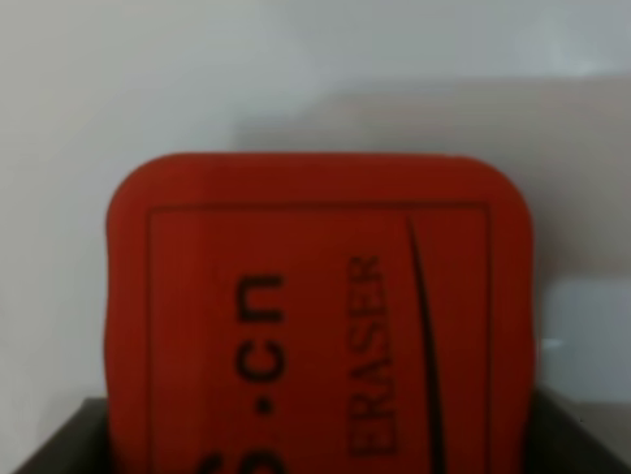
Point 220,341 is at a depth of 11.1 cm.
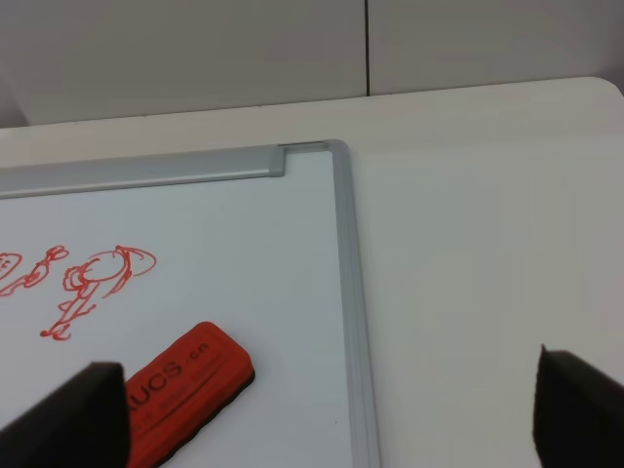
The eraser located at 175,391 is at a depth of 40.7 cm.
